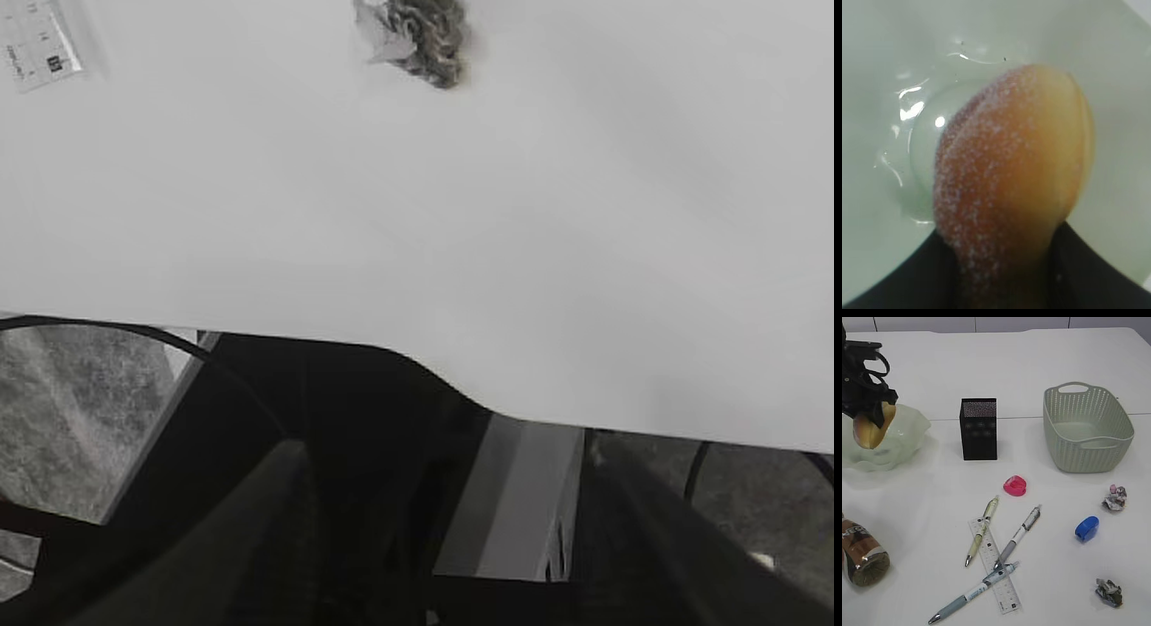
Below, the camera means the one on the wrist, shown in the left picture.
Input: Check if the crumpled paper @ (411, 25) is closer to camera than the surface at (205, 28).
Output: yep
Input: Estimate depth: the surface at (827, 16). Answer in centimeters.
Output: 23 centimeters
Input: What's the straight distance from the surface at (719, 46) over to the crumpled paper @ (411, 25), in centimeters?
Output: 10 centimeters
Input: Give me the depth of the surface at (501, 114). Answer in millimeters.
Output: 259 millimeters
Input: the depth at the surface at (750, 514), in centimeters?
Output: 108 centimeters
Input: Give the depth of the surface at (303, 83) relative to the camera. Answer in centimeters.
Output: 27 centimeters
